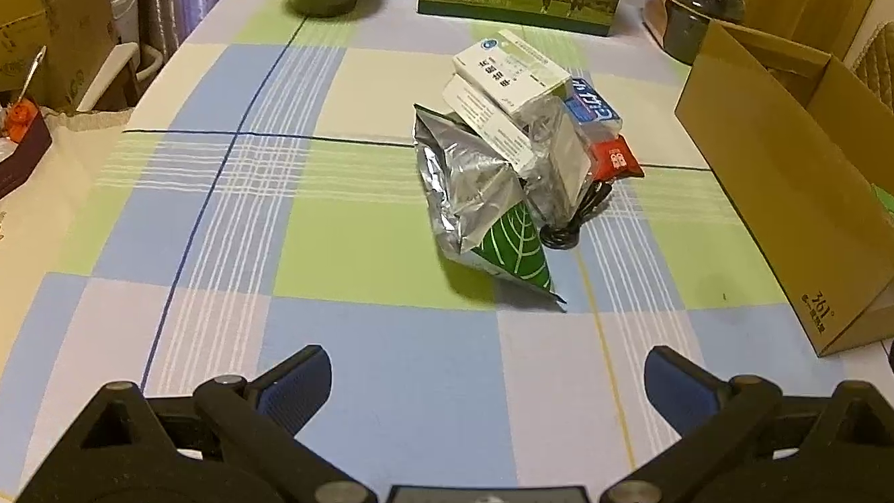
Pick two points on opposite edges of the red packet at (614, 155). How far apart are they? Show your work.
Actual size ≈ 3.9 cm
Endpoints: (612, 137), (618, 179)
Size in pixels = √((618 − 612)² + (179 − 137)²) = 42 px
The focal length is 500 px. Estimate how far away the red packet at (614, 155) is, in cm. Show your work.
Depth = focal length × actual size ÷ size in pixels = 500 × 3.9 ÷ 42 = 46.4 cm
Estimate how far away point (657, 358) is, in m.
0.131
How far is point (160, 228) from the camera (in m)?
0.314
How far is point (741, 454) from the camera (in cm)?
7.1
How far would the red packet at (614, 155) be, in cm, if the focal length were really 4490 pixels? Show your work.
Depth = focal length × actual size ÷ size in pixels = 4490 × 3.9 ÷ 42 = 416.9 cm
